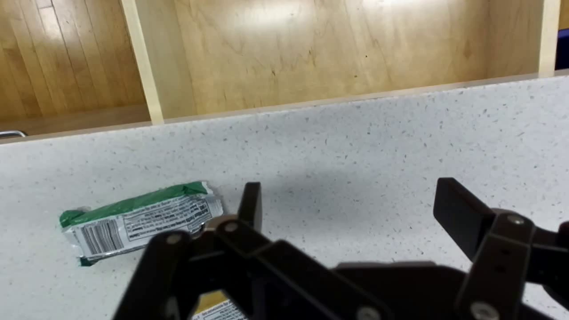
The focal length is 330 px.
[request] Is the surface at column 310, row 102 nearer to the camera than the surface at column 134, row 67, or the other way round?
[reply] the surface at column 310, row 102
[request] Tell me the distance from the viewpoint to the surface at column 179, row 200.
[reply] 256 mm
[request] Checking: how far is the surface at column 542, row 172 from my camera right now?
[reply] 237 mm
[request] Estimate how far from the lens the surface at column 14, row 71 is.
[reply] 1141 mm
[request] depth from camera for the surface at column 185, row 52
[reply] 390 mm
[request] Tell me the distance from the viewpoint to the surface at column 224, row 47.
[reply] 386 mm
